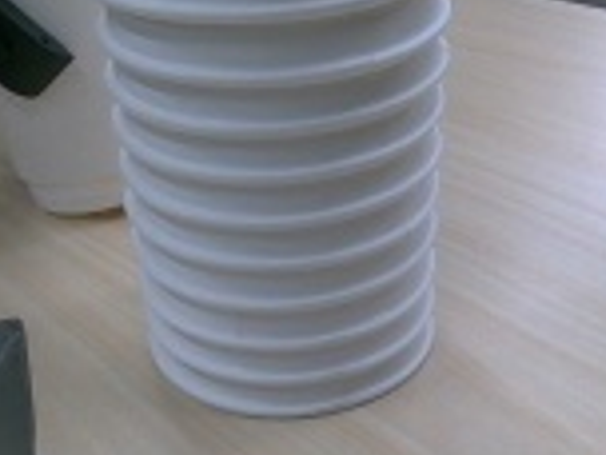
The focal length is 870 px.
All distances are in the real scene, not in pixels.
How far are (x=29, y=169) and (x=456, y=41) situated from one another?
0.879 feet

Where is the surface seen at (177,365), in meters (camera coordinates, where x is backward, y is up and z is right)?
(-0.236, -0.038, -0.035)

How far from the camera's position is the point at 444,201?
1.106 ft

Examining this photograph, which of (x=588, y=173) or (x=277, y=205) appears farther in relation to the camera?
(x=588, y=173)

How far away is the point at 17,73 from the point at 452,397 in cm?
17.5

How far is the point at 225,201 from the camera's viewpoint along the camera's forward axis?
202 mm

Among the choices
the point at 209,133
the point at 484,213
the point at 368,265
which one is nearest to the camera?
the point at 209,133

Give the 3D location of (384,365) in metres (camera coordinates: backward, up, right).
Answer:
(-0.235, -0.038, 0.022)

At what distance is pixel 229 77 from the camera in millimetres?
186

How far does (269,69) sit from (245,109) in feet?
0.034

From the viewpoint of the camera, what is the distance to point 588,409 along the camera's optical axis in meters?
0.232

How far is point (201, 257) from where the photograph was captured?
21.0 centimetres

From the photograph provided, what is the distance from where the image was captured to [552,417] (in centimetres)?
22.9

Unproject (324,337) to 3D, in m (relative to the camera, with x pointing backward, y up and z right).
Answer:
(-0.222, -0.028, 0.006)

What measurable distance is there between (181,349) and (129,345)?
4.1cm

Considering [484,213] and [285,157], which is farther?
[484,213]

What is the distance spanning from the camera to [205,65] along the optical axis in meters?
0.187

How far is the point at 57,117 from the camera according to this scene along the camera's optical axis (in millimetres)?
311

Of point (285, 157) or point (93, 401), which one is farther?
point (93, 401)

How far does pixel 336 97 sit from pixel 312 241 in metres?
0.035

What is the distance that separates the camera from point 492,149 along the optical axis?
37.5 cm

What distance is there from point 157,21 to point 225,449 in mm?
108

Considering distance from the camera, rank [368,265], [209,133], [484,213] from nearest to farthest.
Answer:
[209,133] < [368,265] < [484,213]
